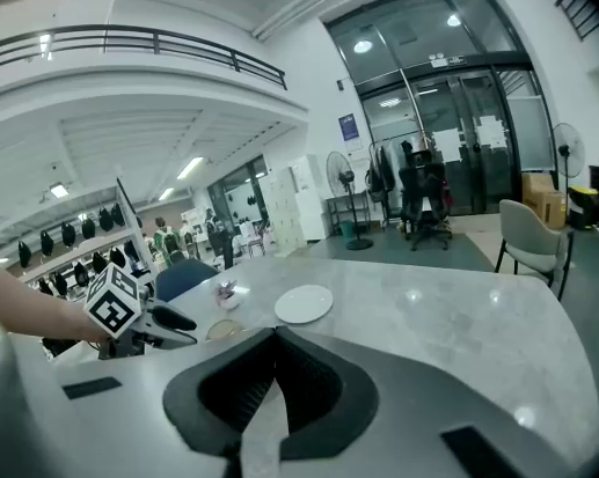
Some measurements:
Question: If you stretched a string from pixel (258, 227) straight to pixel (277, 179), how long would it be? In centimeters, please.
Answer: 152.4 cm

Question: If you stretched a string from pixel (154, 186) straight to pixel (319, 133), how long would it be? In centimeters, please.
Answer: 420.0 cm

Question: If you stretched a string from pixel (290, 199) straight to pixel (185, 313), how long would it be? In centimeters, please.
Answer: 321.9 cm

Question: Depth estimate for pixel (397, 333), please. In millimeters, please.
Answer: 288 mm

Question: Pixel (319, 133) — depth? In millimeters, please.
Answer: 3184 mm

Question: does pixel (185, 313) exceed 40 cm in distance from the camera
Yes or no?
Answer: yes

